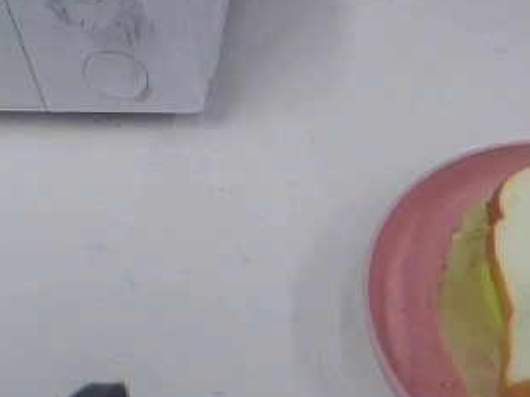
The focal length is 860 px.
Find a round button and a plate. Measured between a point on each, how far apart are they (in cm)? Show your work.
Round button: pixel (113, 73), depth ≈ 49.2 cm
Plate: pixel (411, 244), depth ≈ 46.2 cm
Difference across the image ≈ 19.4 cm
Depth difference = 49.2 - 46.2 = 3.0 cm
Distance = √(difference across the image² + depth difference²) = √(19.4² + 3.0²) = 19.6 cm
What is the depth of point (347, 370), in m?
0.43
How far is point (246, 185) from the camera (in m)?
0.50
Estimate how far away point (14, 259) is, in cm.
46.6
